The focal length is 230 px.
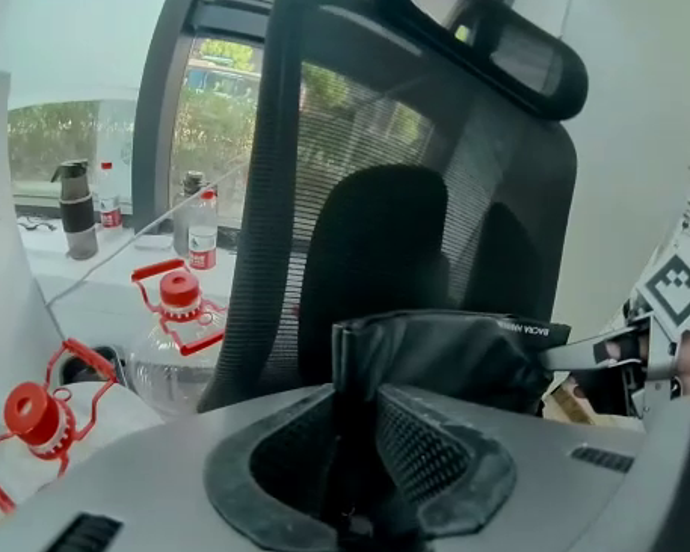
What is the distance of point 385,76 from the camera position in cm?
18.9

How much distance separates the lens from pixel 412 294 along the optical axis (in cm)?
21.0

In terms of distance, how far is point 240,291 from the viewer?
0.17 meters

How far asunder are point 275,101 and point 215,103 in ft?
2.06

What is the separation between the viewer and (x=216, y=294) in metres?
0.46

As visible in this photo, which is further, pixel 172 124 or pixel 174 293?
pixel 172 124

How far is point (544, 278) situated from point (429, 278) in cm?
22.4

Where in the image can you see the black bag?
(446,353)

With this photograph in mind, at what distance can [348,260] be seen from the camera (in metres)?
0.19

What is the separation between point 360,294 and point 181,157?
0.77 metres

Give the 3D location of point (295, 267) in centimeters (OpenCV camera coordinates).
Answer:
(-4.0, -0.7, 18.1)

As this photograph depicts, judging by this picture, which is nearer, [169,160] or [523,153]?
[523,153]

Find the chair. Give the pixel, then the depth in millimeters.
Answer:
[301, 121], 174 millimeters

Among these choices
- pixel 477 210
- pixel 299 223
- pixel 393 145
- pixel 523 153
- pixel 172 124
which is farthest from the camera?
pixel 172 124

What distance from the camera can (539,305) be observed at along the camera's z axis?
275mm

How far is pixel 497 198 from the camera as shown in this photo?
0.24 metres

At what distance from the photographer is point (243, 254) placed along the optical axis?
6.49 inches

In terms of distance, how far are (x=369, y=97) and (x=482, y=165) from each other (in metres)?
0.16

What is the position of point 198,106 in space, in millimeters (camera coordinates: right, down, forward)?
(-442, -512, 524)
